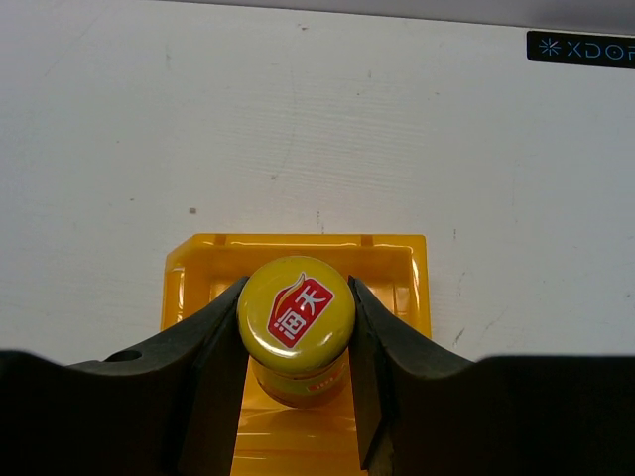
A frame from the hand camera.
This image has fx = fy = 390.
> the camera and the slim yellow-capped green-red sauce bottle at column 296, row 315 less than 6.3 centimetres apart? Return a boolean.
false
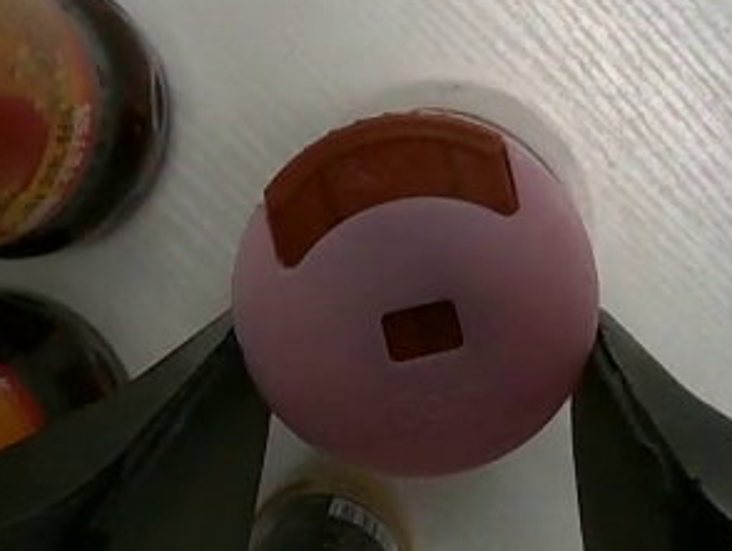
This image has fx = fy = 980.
> the camera and the pink-capped bottle at column 417, row 280 less than 20 centimetres apart? Return a boolean.
true
